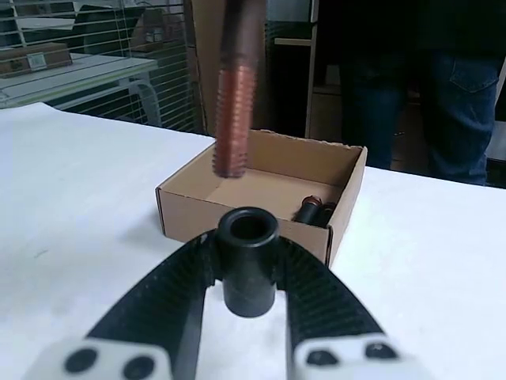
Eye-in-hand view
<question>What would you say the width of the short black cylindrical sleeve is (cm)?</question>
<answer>1.7 cm</answer>
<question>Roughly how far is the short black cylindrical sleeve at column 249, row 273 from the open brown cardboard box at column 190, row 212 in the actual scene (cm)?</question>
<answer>19.0 cm</answer>
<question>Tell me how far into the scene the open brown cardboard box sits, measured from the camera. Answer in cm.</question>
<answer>30.3 cm</answer>
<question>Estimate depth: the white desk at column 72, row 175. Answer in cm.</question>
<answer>41.9 cm</answer>
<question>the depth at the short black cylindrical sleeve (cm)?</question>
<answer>12.1 cm</answer>
